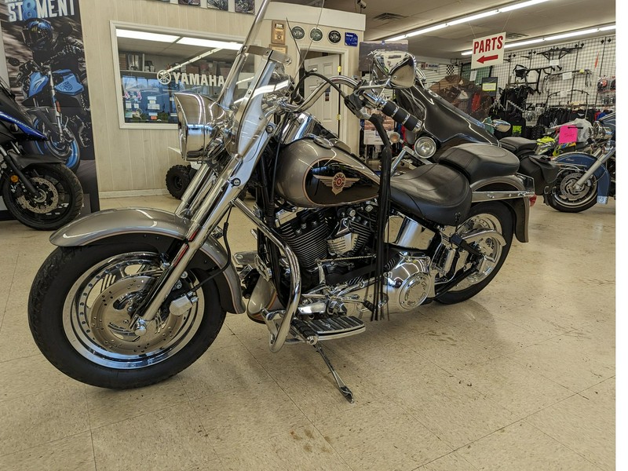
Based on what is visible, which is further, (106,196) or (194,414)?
(106,196)

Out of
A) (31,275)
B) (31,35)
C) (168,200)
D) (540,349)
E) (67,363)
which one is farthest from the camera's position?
(168,200)

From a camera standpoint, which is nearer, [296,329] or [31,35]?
[296,329]

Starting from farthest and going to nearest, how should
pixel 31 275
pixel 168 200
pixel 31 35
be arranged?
1. pixel 168 200
2. pixel 31 35
3. pixel 31 275

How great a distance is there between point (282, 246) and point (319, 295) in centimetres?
30

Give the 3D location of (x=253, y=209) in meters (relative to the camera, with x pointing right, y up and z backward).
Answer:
(-0.23, 0.10, -1.64)

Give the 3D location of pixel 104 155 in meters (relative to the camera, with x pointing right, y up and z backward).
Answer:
(-2.82, 1.08, -5.63)

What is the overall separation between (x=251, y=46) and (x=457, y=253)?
55.0 inches

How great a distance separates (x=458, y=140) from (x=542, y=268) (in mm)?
1212

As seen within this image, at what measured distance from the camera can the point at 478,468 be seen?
4.35 feet

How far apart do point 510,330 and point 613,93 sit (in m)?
9.41

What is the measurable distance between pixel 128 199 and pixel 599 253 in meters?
5.27

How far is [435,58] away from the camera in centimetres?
1479

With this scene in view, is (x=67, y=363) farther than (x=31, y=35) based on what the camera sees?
No

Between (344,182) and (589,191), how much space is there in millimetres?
4835

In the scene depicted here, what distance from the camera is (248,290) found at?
1.80m

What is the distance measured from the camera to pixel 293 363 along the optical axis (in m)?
1.87

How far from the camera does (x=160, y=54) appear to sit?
5845 mm

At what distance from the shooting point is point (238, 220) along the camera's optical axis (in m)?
4.26

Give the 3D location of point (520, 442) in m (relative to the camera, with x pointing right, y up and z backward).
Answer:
(0.69, -0.69, -1.44)

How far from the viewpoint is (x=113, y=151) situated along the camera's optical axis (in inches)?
224

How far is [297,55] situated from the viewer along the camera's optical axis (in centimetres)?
156

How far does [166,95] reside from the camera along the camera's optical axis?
5.96 m
